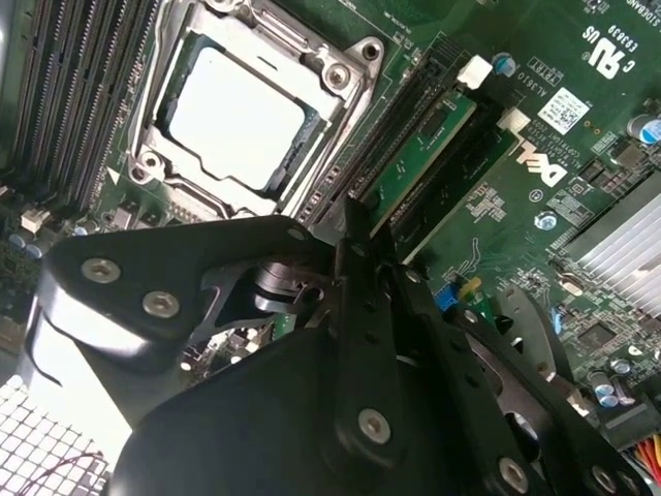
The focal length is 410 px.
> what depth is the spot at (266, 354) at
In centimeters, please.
Close to 7.9 cm.
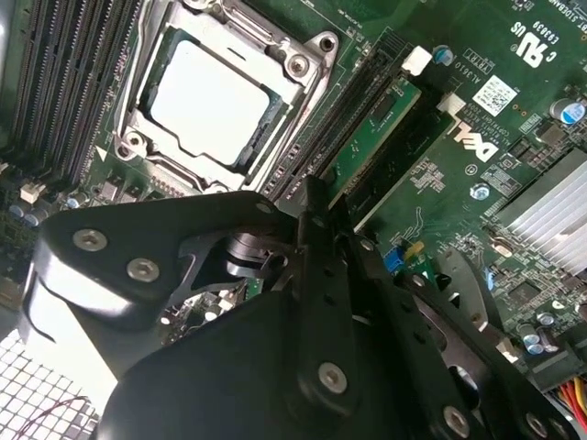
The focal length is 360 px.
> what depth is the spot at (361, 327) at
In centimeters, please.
Close to 9.2 cm.
